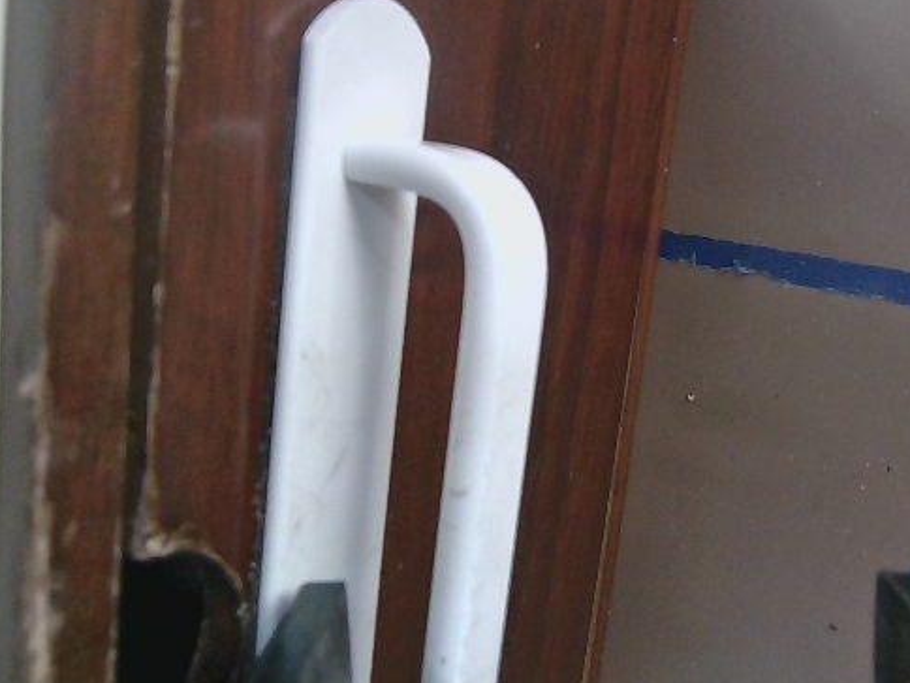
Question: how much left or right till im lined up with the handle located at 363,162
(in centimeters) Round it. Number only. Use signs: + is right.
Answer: -4

